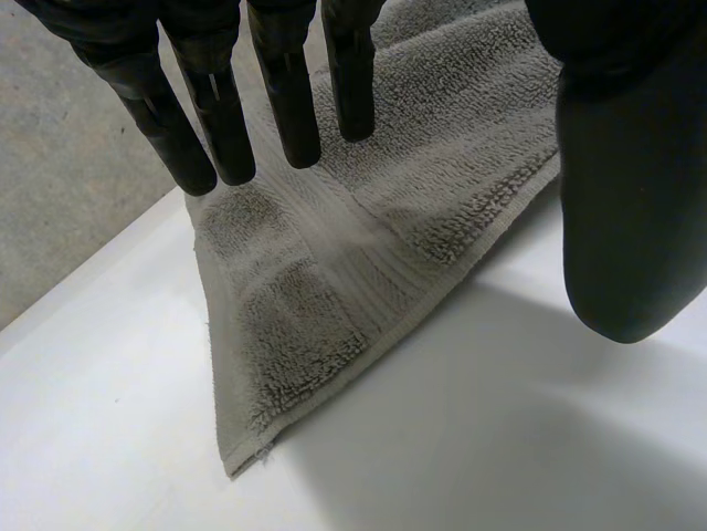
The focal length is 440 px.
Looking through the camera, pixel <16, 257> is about 22.0 inches away.
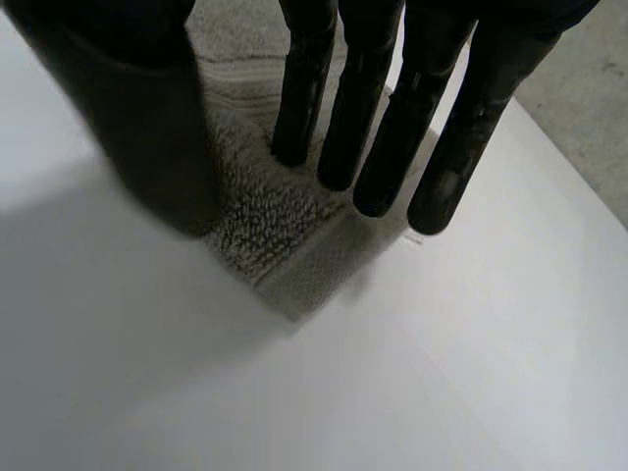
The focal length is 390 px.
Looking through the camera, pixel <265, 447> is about 4.7 inches away.
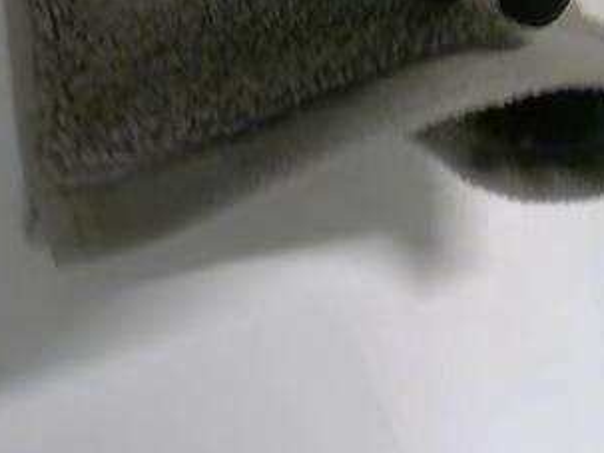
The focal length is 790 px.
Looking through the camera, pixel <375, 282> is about 8.5 inches away.
